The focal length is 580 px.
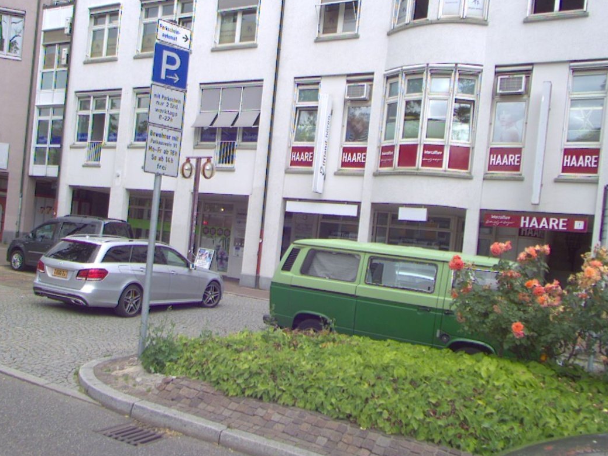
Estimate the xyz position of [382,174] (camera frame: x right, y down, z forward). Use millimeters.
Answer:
(2301, -1538, 17645)

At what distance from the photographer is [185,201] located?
21.1 m

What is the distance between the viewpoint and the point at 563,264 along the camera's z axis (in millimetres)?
22603

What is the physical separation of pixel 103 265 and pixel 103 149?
1384 cm

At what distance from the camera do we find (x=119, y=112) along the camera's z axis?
2311 cm

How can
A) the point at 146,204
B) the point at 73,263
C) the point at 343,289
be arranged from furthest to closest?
the point at 146,204
the point at 73,263
the point at 343,289

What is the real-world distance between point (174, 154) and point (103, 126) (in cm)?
2135

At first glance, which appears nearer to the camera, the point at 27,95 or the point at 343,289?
the point at 343,289

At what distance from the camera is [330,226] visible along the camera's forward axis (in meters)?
24.4

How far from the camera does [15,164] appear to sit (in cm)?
2646

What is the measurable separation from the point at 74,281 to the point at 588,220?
1272 cm

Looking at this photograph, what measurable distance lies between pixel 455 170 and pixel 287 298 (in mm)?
9109

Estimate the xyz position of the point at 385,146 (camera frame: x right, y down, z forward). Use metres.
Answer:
(2.44, -2.37, 18.00)

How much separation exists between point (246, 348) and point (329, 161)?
13254 mm

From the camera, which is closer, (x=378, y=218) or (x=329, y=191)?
(x=329, y=191)

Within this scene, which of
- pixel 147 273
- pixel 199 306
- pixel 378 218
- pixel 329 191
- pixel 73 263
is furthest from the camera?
pixel 378 218

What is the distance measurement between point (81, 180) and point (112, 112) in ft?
9.96

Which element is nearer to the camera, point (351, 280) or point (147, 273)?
point (351, 280)

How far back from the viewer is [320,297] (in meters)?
9.32

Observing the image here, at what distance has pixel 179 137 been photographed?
248 inches

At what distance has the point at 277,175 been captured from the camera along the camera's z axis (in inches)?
767

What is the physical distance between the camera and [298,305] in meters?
9.47

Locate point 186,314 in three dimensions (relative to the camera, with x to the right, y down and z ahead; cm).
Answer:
(-255, 181, 1232)
